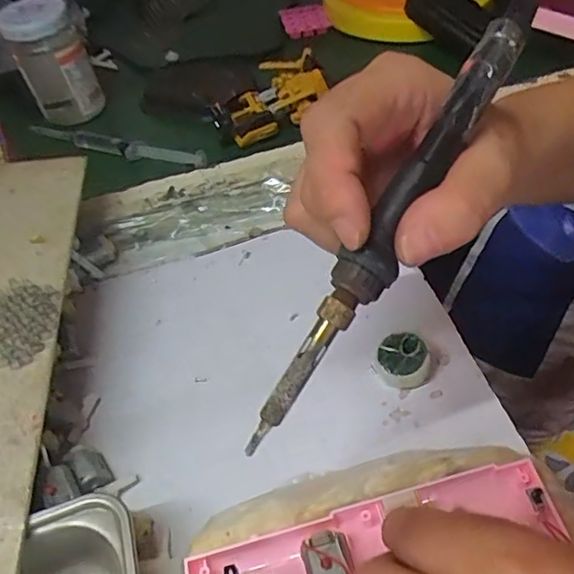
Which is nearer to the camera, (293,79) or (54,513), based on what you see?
(54,513)

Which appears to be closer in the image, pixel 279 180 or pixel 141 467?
pixel 141 467

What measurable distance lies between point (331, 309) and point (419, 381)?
0.498 ft

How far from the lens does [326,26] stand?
2.078 ft

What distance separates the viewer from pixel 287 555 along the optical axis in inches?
9.36

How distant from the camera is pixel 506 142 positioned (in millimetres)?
207

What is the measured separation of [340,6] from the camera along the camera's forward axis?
64.2cm

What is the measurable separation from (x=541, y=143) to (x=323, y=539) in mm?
205

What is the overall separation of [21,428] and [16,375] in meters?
0.033

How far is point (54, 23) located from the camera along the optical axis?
0.511 m

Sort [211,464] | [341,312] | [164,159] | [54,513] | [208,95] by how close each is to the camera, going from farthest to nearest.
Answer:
[208,95] → [164,159] → [211,464] → [54,513] → [341,312]

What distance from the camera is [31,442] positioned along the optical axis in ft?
0.919

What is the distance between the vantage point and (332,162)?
180 mm

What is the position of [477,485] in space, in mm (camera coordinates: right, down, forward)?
(88, 92, 240)

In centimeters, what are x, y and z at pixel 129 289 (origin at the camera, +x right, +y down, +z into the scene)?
(-11.5, 0.3, 41.1)

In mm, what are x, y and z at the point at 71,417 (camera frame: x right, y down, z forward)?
(-127, 77, 327)

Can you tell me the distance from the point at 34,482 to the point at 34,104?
40.6 centimetres

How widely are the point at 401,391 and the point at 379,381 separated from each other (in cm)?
1.4

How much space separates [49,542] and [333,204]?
0.701ft

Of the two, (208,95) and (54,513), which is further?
(208,95)

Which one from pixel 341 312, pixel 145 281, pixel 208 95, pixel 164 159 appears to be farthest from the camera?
pixel 208 95

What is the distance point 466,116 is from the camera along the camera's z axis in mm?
195

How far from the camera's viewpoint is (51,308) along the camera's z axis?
1.083 ft
